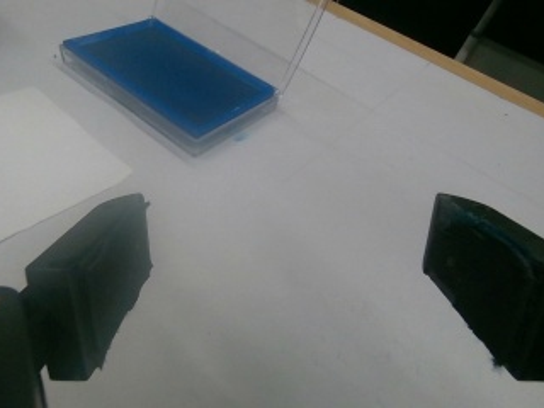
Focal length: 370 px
- measured depth of the point at column 362, row 351: 17 centimeters
- the point at column 305, row 162/the point at column 509, row 62 closer to camera: the point at column 305, row 162
- distance camera to the point at column 237, row 187: 22 centimeters
